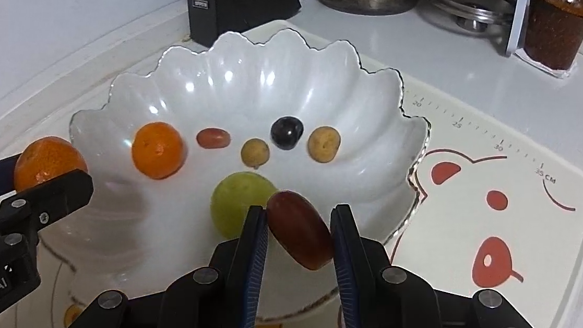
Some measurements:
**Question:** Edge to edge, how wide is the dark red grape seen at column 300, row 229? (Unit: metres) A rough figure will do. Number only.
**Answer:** 0.02

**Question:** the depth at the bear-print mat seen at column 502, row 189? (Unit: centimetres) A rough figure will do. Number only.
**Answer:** 23

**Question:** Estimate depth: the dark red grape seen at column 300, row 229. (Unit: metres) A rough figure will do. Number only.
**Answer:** 0.11

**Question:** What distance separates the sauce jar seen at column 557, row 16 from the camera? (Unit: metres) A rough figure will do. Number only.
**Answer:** 0.31

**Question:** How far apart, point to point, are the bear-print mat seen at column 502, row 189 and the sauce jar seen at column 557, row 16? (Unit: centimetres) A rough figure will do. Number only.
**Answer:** 28

